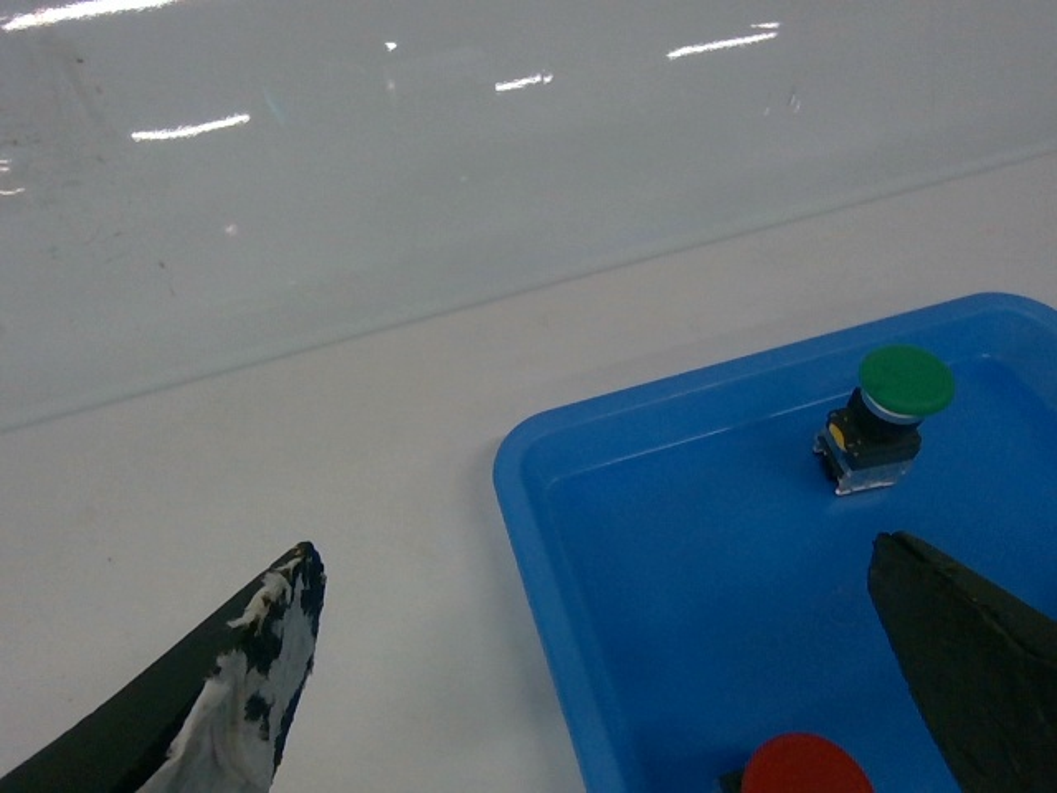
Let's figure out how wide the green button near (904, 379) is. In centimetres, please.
3.9 centimetres.
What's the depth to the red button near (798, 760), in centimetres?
20.4 centimetres.
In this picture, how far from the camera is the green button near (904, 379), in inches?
11.4 inches.
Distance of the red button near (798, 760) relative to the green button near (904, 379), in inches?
6.6 inches.
